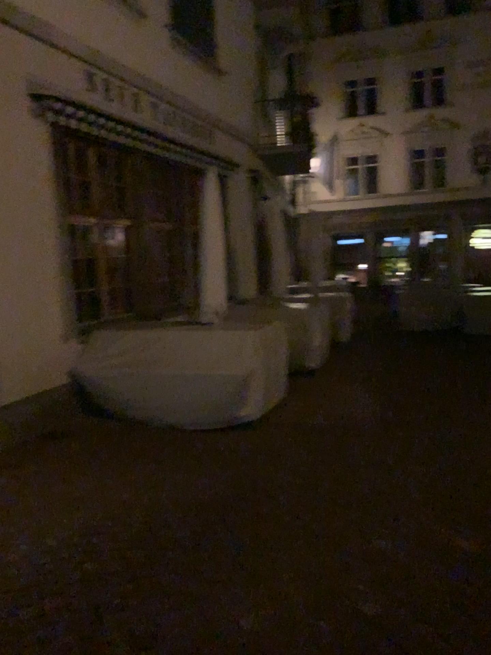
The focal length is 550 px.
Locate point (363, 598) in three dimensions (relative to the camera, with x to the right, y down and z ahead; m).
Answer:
(0.56, 1.31, 2.58)

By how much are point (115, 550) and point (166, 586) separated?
44cm

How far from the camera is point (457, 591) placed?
267 centimetres

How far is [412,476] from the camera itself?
4.01m

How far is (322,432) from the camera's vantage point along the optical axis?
16.1 feet

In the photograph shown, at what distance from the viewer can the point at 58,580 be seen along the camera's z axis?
105 inches

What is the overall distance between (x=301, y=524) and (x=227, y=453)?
126cm

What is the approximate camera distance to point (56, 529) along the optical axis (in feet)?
10.4

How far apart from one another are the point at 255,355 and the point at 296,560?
2.16 m

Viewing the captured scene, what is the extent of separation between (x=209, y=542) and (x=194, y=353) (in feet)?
7.10

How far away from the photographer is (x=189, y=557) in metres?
2.87

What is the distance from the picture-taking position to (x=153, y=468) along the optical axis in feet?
13.4

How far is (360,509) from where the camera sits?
11.4 feet

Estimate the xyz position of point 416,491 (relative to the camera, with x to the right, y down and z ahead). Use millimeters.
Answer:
(1184, 1173, 3766)

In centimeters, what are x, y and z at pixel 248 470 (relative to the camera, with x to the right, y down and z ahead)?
(3, 111, 405)

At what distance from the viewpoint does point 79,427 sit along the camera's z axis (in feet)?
16.4
